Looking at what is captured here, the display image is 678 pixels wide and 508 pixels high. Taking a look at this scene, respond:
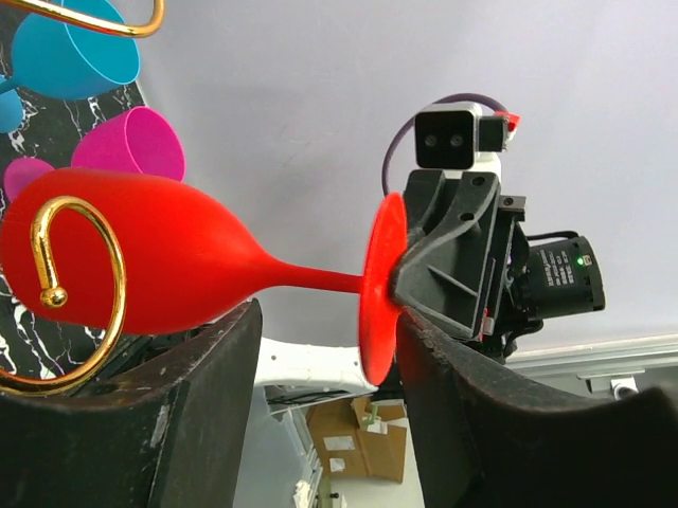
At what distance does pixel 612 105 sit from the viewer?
558 mm

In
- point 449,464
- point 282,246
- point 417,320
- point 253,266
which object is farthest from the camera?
point 282,246

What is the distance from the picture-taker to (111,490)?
0.055 m

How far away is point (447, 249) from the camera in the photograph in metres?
0.222

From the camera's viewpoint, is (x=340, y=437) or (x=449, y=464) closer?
(x=449, y=464)

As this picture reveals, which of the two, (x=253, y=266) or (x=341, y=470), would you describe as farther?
(x=341, y=470)

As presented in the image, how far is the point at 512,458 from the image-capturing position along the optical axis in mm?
54

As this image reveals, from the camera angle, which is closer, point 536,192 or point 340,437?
point 536,192

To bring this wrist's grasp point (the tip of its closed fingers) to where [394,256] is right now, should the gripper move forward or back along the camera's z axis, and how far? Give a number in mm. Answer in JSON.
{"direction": "forward", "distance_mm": 30}

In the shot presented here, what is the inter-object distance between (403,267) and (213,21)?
61.8cm

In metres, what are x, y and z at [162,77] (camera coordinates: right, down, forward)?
(-0.278, -0.296, 0.679)

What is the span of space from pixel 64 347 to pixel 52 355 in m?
0.016

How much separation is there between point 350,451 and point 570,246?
2.692 meters

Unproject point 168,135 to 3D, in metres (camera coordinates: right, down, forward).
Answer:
(-0.169, -0.126, 0.430)

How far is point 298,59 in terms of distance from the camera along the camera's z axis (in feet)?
2.043

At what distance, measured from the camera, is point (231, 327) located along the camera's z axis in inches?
4.42

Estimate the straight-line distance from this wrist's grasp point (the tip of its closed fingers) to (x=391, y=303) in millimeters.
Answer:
38

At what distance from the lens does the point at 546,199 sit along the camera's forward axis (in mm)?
624

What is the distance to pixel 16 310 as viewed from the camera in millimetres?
407

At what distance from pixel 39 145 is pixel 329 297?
0.501m

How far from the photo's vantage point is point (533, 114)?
57.9 centimetres

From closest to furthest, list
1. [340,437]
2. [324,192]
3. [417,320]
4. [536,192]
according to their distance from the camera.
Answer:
[417,320]
[536,192]
[324,192]
[340,437]

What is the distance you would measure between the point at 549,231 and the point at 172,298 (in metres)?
0.629

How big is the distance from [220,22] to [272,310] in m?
0.506

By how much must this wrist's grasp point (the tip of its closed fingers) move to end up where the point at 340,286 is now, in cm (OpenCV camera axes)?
(0.6, -0.7, 2.0)

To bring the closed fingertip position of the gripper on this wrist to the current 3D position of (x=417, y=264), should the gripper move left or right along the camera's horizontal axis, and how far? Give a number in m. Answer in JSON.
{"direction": "right", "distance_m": 0.041}

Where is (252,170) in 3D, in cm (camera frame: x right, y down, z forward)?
(-13.4, -14.7, 70.8)
